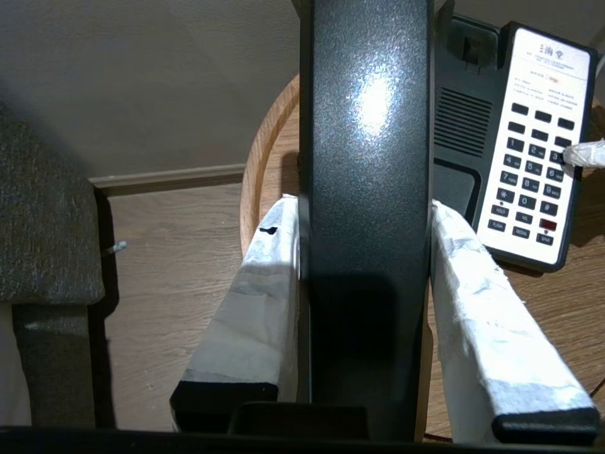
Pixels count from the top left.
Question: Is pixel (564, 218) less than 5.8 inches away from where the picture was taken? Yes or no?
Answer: no

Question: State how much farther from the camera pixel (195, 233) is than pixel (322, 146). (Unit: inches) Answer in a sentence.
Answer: Pixel (195, 233) sits 35 inches further back.

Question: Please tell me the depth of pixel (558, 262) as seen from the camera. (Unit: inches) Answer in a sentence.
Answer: The camera is 13 inches from pixel (558, 262).

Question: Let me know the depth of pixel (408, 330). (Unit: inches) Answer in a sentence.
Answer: It's about 4 inches away.

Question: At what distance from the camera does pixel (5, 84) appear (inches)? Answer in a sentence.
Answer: It's 21 inches away.

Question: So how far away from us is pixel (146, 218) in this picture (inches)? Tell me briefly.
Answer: 38 inches, roughly.

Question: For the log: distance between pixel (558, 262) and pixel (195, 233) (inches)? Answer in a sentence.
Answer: That's roughly 31 inches.

